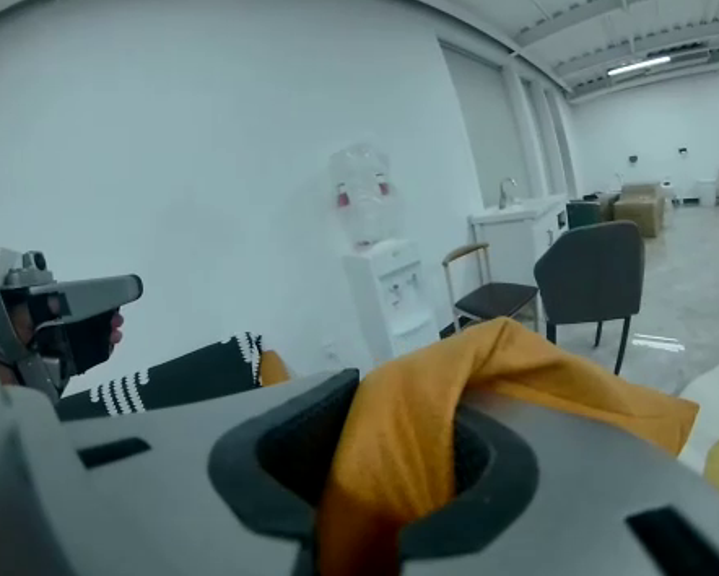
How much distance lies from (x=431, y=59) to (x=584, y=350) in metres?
2.27

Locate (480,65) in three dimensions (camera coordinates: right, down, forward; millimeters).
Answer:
(1361, -2498, 1924)

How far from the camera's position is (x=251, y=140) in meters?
0.95

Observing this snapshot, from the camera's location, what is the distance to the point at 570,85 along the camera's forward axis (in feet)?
8.82

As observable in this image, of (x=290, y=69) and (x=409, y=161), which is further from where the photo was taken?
(x=409, y=161)

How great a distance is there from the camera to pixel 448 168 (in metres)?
1.54

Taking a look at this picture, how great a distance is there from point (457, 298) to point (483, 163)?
1.39m

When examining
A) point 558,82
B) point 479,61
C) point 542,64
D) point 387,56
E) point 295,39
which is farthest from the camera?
point 558,82

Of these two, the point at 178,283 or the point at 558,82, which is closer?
the point at 178,283

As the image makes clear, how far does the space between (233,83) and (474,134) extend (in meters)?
2.07

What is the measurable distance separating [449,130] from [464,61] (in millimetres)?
1294

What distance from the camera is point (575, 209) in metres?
1.87

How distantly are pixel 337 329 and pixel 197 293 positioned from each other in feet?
2.21

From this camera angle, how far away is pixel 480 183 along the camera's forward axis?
6.527 feet

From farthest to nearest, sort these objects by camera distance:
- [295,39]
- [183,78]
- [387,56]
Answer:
[387,56]
[295,39]
[183,78]

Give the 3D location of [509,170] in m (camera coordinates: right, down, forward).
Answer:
(1.684, -1.290, 2.259)

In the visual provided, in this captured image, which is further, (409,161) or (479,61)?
(479,61)

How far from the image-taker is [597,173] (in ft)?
10.09

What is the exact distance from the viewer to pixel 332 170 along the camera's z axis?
41.22 inches

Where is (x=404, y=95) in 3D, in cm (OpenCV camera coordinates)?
(27.8, -124.8, 129.2)

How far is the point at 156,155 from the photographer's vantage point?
2.536ft

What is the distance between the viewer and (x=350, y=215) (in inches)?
42.32

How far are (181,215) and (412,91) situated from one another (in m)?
1.56
